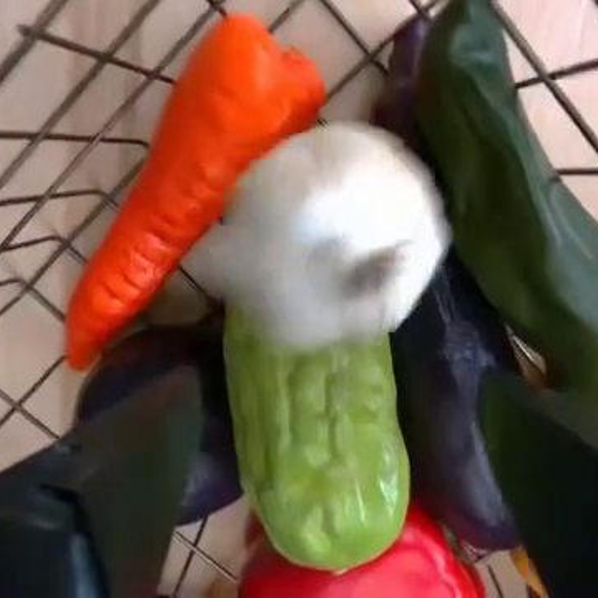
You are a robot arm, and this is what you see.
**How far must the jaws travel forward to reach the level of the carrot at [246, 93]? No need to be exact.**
6cm.

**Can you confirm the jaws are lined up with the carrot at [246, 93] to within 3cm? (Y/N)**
N.

